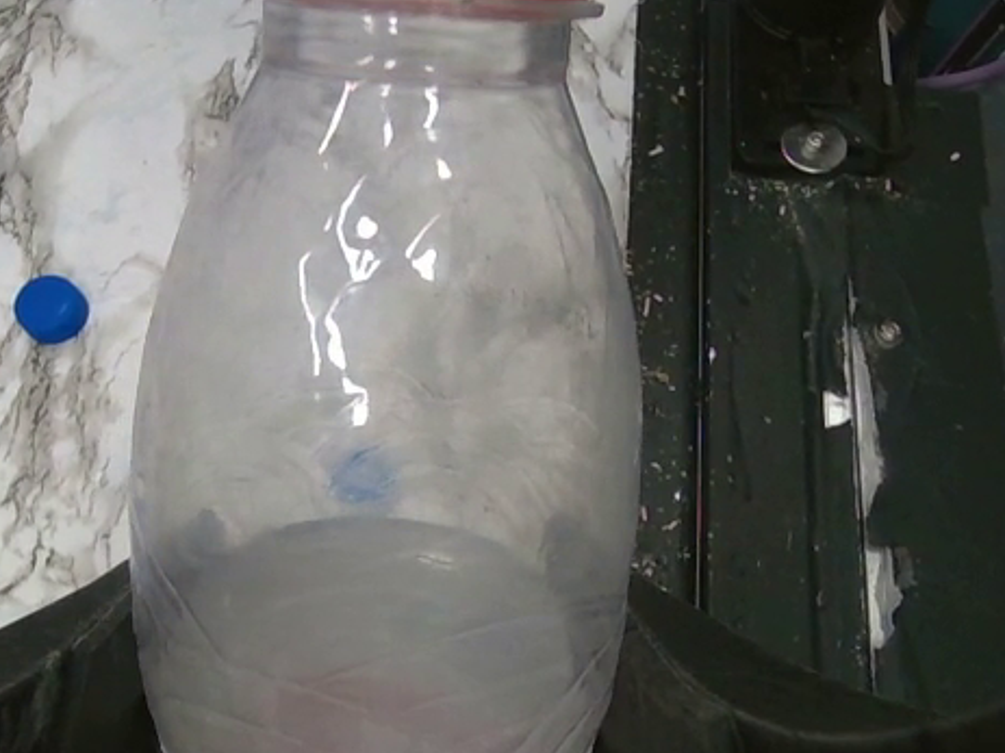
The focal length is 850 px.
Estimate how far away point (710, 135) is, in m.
0.41
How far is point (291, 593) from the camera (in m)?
0.08
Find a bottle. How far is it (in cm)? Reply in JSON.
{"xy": [383, 469], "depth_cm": 7.6}
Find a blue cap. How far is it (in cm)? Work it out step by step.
Location: (51, 304)
Edge pixels: (26, 283), (77, 334)
Span in pixels = sqrt((77 - 26)^2 + (334 - 283)^2) = 72 px
Real span: about 3.3 cm
Depth = focal length * real span / span in pixels = 850 * 3.3 / 72 = 39.0 cm
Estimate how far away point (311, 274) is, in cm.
7.6
